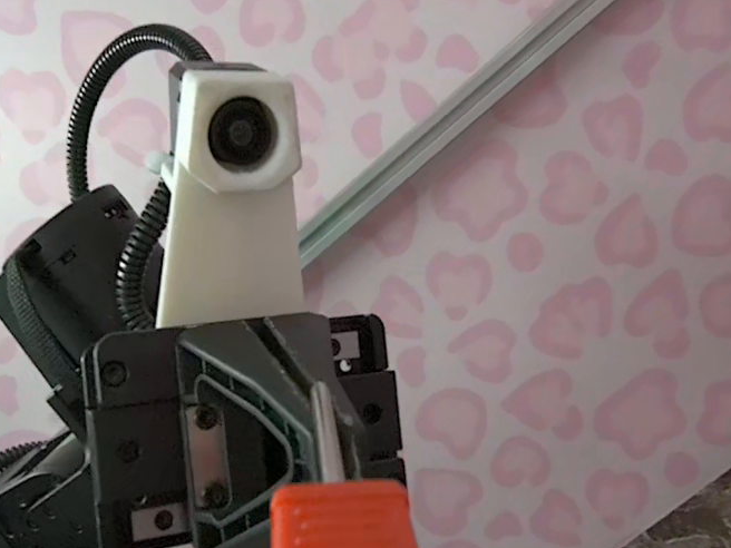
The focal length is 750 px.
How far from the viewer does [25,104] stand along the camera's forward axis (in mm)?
697

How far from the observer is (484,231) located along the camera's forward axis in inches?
28.09

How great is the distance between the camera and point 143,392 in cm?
22.5

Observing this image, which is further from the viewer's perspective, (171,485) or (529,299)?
(529,299)

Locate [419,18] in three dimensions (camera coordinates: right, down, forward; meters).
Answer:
(0.048, -0.211, 0.685)

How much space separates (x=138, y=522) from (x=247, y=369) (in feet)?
0.230

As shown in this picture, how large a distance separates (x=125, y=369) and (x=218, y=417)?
3.2cm

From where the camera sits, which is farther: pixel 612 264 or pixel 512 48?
pixel 612 264

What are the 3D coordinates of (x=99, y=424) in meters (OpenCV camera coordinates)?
(-0.081, 0.044, 0.225)

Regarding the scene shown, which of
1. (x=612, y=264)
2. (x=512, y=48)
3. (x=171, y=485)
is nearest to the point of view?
(x=171, y=485)

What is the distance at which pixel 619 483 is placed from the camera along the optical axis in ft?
2.455

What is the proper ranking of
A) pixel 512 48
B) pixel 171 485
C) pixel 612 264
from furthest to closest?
pixel 612 264, pixel 512 48, pixel 171 485

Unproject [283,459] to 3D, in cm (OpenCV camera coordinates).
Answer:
(-2.5, 5.3, 22.2)

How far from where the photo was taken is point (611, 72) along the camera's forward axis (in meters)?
0.690

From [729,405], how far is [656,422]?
7.1cm

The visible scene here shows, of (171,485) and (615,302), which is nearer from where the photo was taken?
(171,485)

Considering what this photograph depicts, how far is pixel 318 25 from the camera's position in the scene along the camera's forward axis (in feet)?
2.256

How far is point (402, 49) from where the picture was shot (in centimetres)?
69.0

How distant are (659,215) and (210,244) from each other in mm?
571

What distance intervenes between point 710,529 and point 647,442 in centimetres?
12.5

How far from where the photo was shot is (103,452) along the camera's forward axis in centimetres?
22.6

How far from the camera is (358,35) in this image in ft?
2.258

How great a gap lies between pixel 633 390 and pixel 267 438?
0.593m
